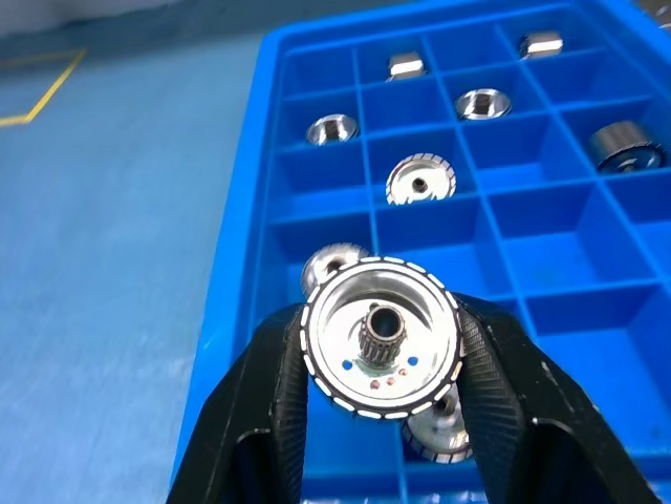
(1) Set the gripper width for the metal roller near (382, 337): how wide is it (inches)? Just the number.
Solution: 1.4
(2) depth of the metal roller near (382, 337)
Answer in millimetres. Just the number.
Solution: 85
